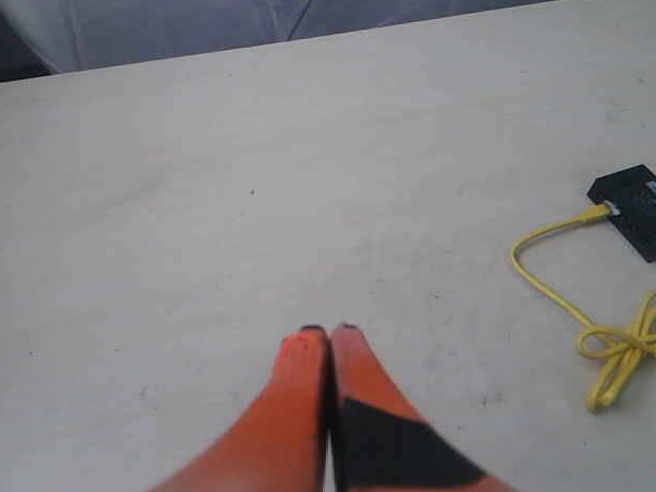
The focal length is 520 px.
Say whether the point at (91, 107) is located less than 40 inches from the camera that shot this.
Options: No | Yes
Yes
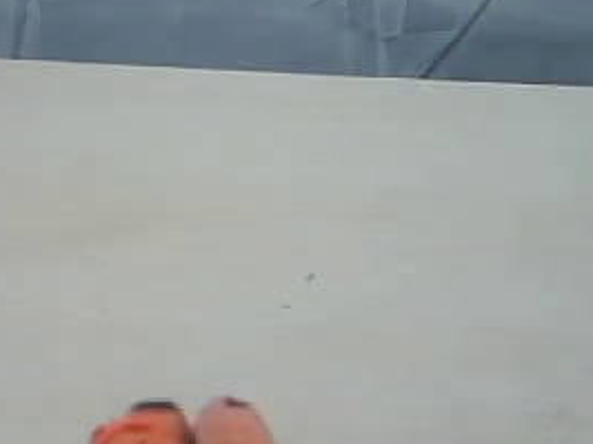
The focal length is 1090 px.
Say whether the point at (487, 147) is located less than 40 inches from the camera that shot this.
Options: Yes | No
Yes
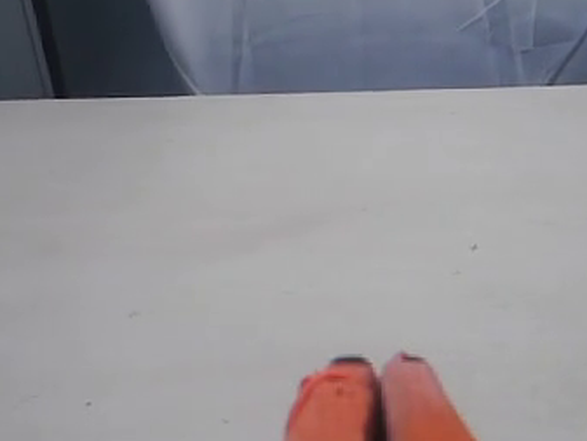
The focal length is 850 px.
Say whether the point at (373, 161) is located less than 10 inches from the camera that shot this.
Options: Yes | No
No
